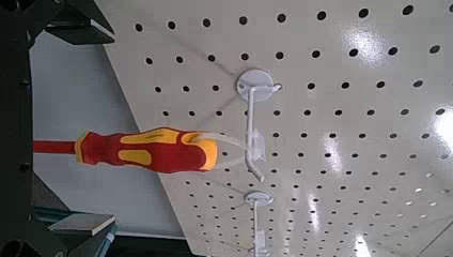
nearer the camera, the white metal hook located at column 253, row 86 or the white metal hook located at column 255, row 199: white metal hook located at column 253, row 86
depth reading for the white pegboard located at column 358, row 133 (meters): 0.23
